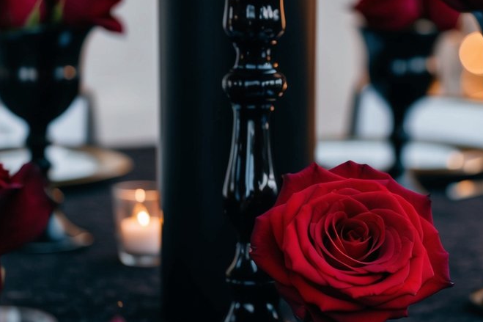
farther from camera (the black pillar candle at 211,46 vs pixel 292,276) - the black pillar candle at 211,46
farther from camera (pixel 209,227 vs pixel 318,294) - pixel 209,227
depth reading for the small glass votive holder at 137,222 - 1065 mm
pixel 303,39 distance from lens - 941 mm
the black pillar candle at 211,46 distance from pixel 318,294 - 208 mm
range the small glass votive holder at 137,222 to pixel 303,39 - 192 mm
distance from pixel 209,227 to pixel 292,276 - 174 mm
